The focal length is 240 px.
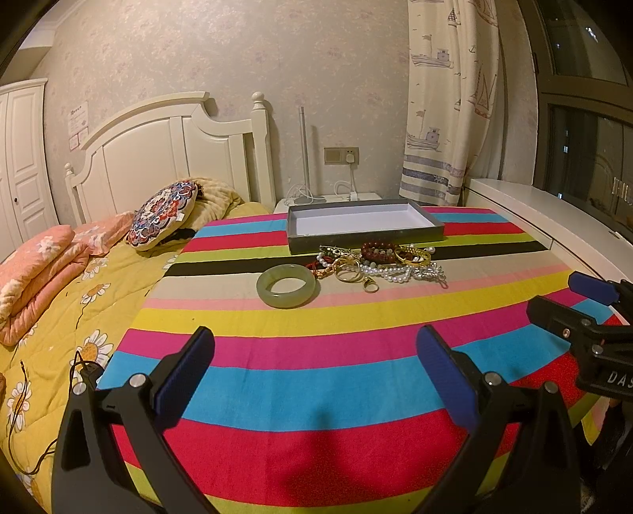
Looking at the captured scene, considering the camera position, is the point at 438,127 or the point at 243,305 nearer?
the point at 243,305

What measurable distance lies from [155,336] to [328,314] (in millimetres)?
228

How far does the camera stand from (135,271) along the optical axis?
71.9cm

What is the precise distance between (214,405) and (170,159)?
4.280 feet

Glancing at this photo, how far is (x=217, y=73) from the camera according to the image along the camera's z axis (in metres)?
0.90

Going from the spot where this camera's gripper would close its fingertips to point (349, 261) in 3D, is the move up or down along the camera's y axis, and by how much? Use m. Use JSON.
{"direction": "up", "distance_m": 0.033}

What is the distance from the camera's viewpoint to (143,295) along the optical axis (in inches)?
23.09

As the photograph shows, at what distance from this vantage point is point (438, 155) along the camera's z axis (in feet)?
2.67

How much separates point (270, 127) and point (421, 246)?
3.276 feet

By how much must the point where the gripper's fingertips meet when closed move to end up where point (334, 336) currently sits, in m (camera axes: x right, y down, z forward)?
(0.021, 0.048, 0.125)

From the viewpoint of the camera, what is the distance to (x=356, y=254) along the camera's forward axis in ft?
1.26

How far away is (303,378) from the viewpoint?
8.32 inches

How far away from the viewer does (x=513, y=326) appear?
0.22 metres

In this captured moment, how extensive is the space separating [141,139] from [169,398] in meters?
1.48

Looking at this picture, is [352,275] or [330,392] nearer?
[330,392]

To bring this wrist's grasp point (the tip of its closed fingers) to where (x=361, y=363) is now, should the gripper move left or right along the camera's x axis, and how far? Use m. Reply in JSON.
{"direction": "right", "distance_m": 0.046}

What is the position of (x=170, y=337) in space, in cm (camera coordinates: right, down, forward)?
(-18.3, 9.8, 25.8)

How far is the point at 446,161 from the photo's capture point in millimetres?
798

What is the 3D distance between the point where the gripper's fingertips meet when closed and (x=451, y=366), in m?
0.08

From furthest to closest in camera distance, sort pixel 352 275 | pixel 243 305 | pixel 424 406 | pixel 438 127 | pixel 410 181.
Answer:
pixel 410 181 → pixel 438 127 → pixel 352 275 → pixel 243 305 → pixel 424 406

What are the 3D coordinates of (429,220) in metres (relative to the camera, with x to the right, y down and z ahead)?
(0.237, -0.082, 0.461)

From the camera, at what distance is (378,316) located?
10.88 inches

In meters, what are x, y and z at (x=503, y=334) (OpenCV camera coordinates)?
(0.226, 0.090, 0.219)

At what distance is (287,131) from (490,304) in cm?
113.5

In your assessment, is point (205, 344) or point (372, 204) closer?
point (205, 344)

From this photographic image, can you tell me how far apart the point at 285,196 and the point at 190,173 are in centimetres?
53.5

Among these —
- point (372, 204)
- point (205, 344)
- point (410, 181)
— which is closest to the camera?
point (205, 344)
